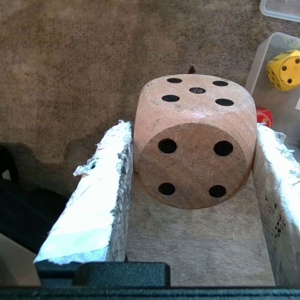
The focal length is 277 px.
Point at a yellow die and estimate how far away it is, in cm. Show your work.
Position in the image: (289, 69)
Endpoints: (280, 54), (296, 87)
Size in the image = √((296 - 280)² + (87 - 54)²) = 37 px
Real size ≈ 5.6 cm
Depth = focal length × real size / size in the image = 277 × 5.6 / 37 = 41.9 cm
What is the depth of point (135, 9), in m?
0.442
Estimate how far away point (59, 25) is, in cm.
45.2
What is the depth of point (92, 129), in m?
0.506
